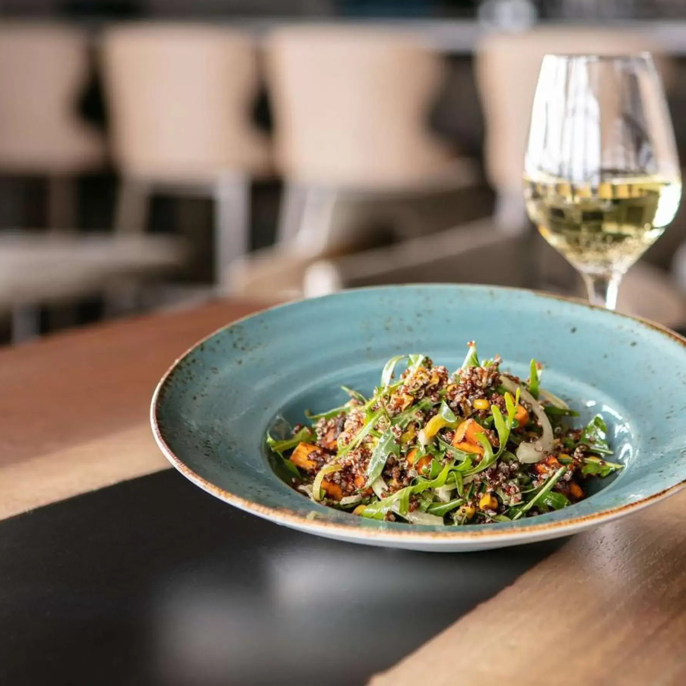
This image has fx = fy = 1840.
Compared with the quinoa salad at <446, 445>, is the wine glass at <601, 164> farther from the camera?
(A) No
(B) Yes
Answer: B
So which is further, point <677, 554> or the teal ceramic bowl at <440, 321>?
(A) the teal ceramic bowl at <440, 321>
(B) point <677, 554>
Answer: A
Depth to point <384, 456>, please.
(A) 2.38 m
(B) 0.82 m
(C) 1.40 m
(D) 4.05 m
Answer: B
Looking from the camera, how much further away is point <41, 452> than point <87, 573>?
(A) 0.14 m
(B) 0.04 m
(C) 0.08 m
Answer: A
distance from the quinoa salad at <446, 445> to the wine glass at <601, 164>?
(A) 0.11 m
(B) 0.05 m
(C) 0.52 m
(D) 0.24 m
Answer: D
